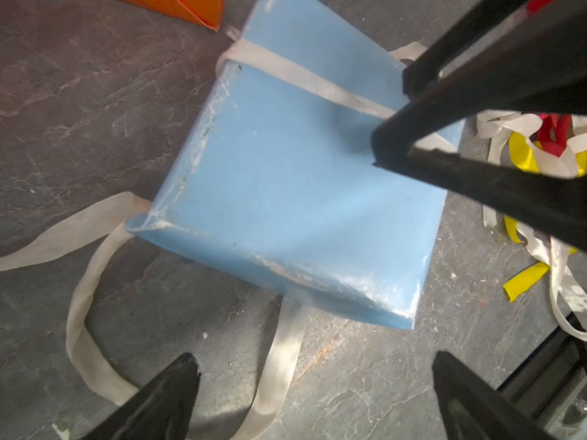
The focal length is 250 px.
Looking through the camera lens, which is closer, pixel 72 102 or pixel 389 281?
pixel 389 281

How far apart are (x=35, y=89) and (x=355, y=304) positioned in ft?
0.71

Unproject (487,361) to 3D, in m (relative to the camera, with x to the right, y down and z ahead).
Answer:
(0.190, 0.129, 0.223)

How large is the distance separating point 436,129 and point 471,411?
0.261 ft

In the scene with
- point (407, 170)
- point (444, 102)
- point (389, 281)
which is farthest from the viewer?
point (389, 281)

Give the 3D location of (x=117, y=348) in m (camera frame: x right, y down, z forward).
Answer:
(-0.104, 0.071, 0.155)

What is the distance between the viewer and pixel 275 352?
176 mm

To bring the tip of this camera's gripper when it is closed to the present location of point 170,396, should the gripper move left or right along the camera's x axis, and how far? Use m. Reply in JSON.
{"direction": "left", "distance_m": 0.046}

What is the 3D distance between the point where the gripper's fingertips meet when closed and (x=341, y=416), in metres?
0.13

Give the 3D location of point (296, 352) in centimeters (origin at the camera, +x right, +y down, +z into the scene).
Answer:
(0.3, 9.1, 17.9)

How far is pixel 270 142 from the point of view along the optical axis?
0.11 metres

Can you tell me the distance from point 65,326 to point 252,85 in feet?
0.53

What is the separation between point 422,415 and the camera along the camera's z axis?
0.20 m

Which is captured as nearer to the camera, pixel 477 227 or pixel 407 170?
pixel 407 170

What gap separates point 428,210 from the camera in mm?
121

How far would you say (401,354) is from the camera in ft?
0.66

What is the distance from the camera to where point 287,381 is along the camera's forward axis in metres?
0.18

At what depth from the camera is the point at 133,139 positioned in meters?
0.17

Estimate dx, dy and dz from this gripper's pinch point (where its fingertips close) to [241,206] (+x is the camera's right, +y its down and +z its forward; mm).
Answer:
(-29, -56, 8)

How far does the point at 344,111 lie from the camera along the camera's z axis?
119mm

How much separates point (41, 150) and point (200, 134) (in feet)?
0.40

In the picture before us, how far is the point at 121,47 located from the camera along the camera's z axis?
17.4cm

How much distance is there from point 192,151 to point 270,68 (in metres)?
0.05

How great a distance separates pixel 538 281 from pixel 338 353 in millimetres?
250

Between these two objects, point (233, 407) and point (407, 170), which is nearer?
point (407, 170)

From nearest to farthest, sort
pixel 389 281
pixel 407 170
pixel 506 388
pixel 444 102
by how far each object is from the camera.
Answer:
pixel 444 102, pixel 407 170, pixel 389 281, pixel 506 388

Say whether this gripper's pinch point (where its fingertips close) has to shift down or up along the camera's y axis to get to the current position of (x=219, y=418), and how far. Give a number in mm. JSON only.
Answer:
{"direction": "down", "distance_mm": 70}
